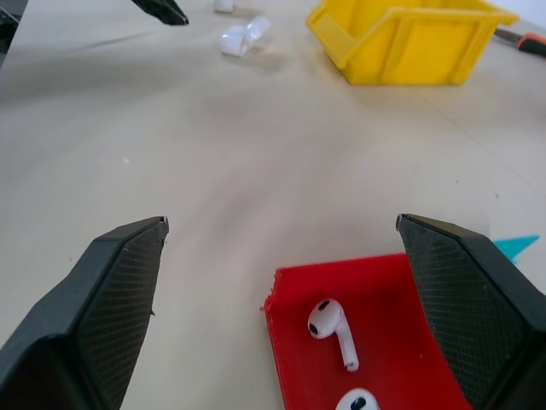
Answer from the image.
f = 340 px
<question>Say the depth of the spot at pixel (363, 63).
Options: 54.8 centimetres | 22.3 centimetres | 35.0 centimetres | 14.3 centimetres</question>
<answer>35.0 centimetres</answer>
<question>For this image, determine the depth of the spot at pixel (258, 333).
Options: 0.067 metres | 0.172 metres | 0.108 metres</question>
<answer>0.172 metres</answer>
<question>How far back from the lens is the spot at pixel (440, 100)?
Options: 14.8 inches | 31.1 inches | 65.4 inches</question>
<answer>14.8 inches</answer>
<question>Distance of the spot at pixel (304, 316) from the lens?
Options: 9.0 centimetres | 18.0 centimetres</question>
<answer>18.0 centimetres</answer>
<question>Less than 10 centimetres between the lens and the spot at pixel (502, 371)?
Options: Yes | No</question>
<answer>Yes</answer>
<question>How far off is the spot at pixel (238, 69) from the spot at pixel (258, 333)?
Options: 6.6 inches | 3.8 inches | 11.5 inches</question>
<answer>11.5 inches</answer>
